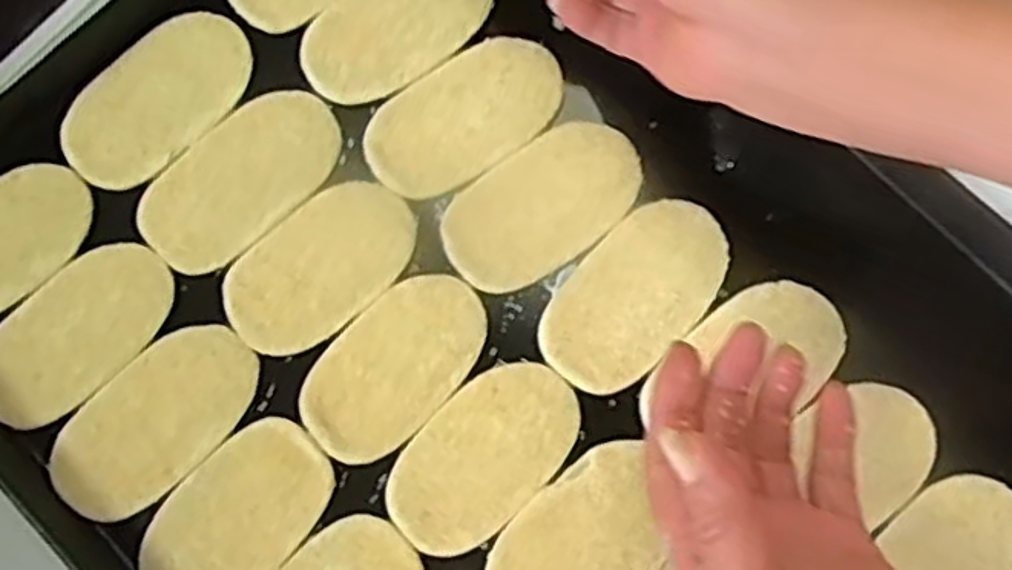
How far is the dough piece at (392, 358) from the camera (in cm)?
46.1
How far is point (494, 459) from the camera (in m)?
0.451
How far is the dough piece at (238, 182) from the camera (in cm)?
48.2
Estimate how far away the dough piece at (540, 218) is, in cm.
47.0
